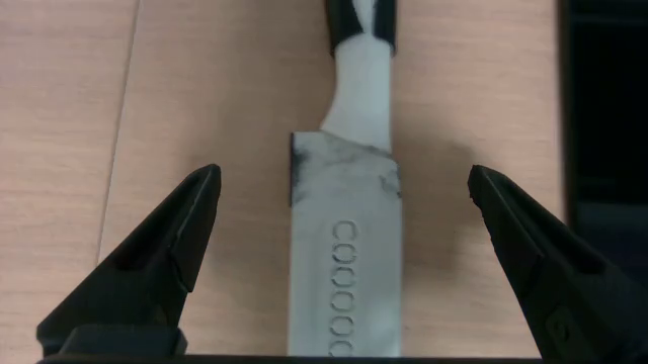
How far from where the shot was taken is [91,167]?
0.142m

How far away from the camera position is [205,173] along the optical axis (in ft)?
0.357

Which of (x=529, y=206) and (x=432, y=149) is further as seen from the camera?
(x=432, y=149)

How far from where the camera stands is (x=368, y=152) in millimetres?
125

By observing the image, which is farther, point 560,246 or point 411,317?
point 411,317

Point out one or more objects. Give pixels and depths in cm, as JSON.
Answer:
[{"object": "blade", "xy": [344, 233], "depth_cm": 12.3}]

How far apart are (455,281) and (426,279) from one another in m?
0.012

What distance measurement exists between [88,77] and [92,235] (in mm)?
71

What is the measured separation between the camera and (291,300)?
0.408 feet

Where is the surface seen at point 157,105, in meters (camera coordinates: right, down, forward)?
(-0.073, -0.033, 0.146)

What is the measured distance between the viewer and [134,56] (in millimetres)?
149

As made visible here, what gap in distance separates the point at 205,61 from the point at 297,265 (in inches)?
3.91

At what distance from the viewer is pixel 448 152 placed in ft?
0.459

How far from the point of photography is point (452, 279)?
0.133m

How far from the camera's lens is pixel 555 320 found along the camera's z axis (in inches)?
3.09

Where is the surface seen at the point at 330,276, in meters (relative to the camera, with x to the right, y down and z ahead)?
(0.003, 0.036, 0.122)

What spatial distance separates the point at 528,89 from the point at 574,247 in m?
0.090

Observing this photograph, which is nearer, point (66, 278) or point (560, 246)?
point (560, 246)
